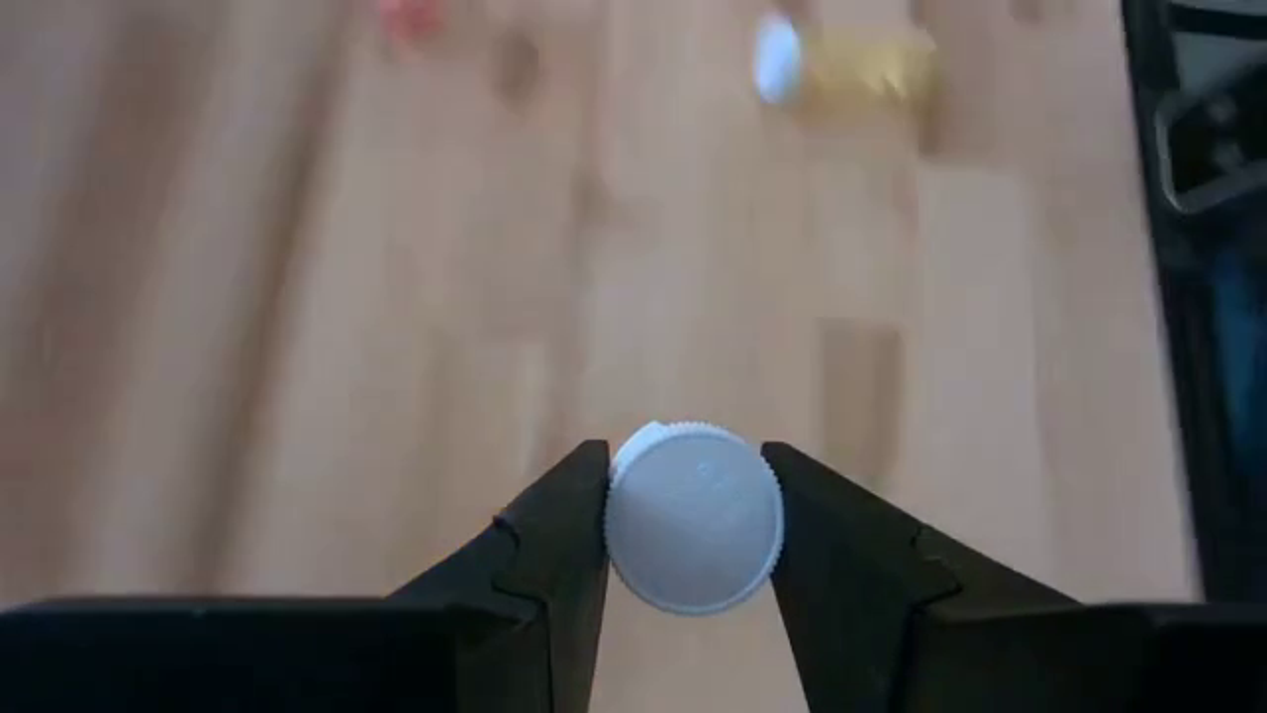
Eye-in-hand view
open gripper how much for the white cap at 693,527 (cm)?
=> Roughly 2.3 centimeters.
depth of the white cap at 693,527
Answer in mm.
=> Depth: 85 millimeters.
